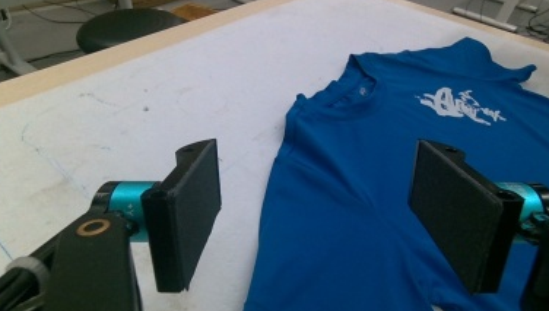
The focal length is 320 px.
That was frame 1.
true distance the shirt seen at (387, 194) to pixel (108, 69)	32 cm
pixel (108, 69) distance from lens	36 cm
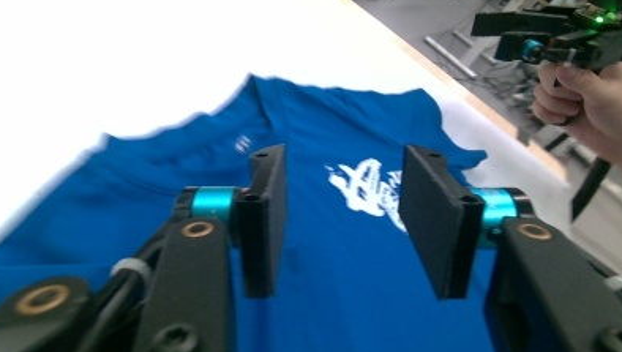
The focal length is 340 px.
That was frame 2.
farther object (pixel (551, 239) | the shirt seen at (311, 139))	The shirt seen at (311, 139)
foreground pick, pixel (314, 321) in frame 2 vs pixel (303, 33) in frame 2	Pixel (314, 321) in frame 2
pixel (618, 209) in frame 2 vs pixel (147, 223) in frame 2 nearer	Pixel (147, 223) in frame 2
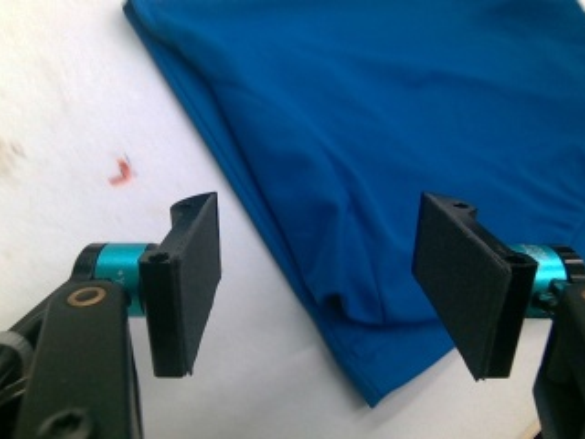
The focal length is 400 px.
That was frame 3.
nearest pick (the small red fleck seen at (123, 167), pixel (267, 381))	Pixel (267, 381)
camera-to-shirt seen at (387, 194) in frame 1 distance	24 cm
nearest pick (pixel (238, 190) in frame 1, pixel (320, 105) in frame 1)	Pixel (238, 190) in frame 1
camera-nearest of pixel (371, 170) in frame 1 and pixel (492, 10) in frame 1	Pixel (371, 170) in frame 1
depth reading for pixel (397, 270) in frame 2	23 cm
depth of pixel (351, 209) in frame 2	24 cm
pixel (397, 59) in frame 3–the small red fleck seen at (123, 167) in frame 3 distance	17 cm
